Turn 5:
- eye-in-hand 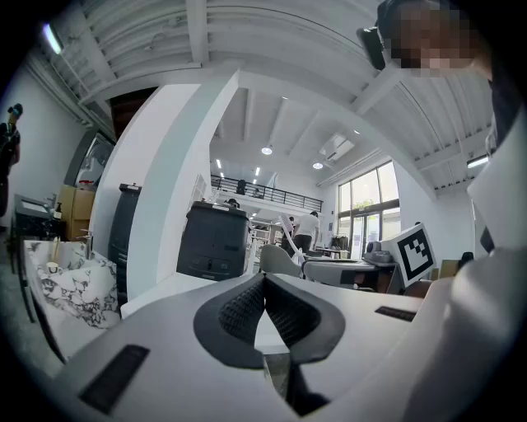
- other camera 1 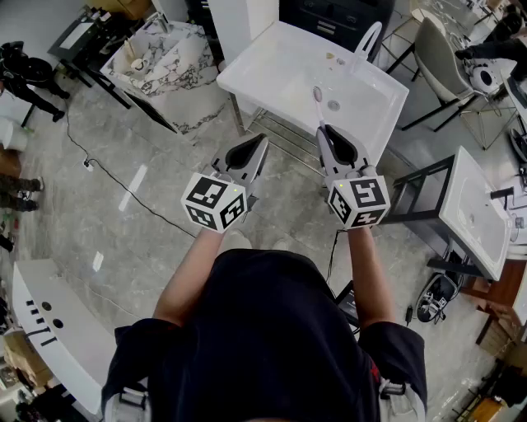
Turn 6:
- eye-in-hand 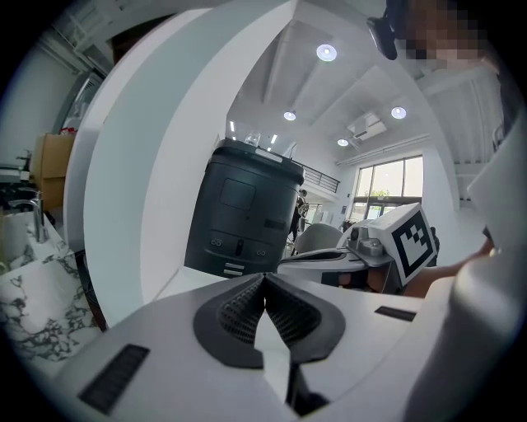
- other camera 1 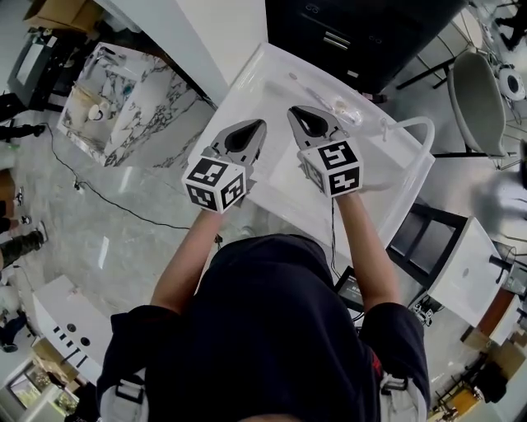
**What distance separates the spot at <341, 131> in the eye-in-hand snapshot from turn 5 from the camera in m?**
4.21

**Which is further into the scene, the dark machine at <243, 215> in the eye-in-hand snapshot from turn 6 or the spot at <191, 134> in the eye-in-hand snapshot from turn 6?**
dark machine at <243, 215> in the eye-in-hand snapshot from turn 6

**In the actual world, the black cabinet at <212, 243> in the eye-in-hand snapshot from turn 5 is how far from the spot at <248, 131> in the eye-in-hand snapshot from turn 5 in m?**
6.17

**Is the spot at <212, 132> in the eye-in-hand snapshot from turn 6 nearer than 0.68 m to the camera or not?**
yep

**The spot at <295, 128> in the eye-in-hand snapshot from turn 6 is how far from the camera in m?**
5.19

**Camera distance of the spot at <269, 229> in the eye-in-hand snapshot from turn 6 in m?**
0.63

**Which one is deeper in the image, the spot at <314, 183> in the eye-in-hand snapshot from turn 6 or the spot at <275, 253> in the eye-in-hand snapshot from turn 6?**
spot at <314, 183> in the eye-in-hand snapshot from turn 6

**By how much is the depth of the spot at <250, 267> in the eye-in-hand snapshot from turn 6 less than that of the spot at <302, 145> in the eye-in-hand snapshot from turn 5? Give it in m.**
4.93

